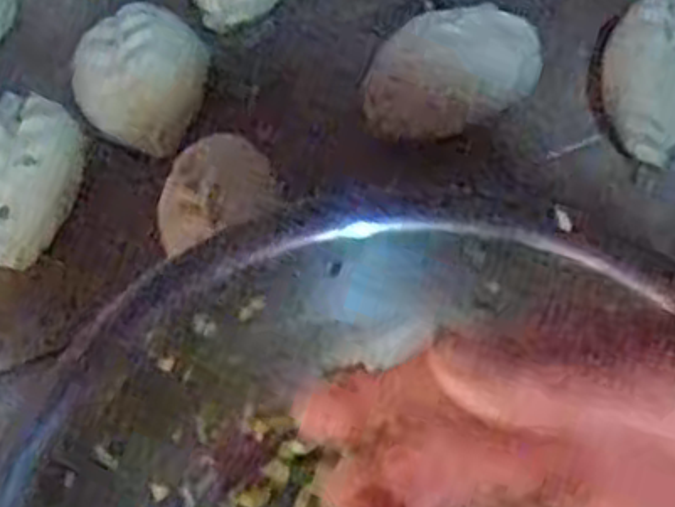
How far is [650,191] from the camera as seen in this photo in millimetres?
630

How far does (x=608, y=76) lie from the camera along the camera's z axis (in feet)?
2.10

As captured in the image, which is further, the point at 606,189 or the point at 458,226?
the point at 606,189

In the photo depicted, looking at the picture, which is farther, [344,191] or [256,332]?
[344,191]

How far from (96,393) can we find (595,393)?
273 mm

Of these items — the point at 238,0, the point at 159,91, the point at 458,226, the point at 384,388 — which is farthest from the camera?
the point at 238,0

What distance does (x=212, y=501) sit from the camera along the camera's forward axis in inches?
20.90

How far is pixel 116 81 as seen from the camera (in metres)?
0.62

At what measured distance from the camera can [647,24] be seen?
0.64 meters

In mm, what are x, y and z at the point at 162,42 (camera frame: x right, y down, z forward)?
(-96, -115, 636)

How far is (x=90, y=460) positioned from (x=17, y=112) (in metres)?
0.22

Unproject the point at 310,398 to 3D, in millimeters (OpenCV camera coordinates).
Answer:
(-13, 68, 548)

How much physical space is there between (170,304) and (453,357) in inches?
9.52

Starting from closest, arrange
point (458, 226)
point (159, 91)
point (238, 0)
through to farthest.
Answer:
point (458, 226) < point (159, 91) < point (238, 0)

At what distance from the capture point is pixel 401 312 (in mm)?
534

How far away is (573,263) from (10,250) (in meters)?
0.29

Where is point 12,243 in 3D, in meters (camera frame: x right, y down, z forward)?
(-0.168, -0.005, 0.600)

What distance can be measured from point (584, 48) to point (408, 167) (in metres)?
0.16

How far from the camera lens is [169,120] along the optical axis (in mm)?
631

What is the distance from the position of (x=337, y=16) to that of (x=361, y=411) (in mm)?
269

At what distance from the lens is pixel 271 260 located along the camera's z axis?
0.49 metres

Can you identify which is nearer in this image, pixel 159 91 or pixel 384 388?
pixel 384 388

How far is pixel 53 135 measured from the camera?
0.61 m
